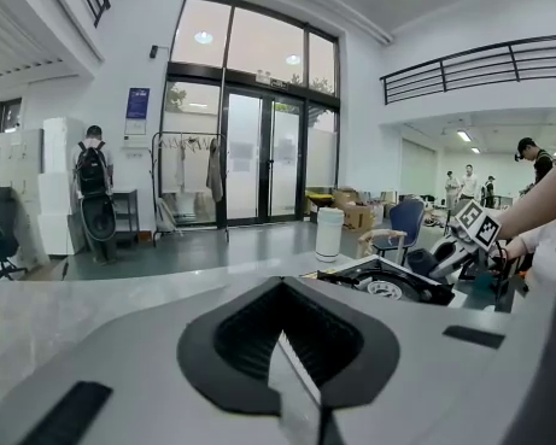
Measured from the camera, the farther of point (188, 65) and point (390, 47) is point (390, 47).
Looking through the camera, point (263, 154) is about 2.98 metres away.
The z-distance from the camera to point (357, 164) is 3.58 metres.
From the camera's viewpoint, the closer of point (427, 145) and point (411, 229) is point (411, 229).
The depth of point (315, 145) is 3.37 metres.
